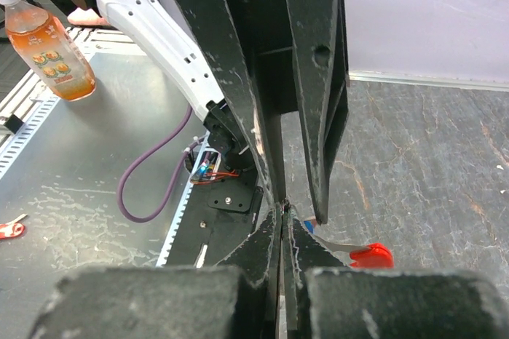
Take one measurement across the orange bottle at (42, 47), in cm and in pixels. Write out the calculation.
Real size ≈ 8.5 cm
Edge pixels: (24, 60), (65, 32)
Size in the image = √((65 - 24)² + (60 - 32)²) = 50 px
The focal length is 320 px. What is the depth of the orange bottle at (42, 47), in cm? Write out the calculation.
Distance from the camera = focal length · real size / size in the image = 320 · 8.5 / 50 = 54.4 cm
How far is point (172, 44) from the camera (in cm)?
40.2
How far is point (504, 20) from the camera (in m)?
0.574
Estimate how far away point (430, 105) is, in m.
0.594
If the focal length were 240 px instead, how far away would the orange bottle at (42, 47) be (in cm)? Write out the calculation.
Distance from the camera = focal length · real size / size in the image = 240 · 8.5 / 50 = 40.8 cm
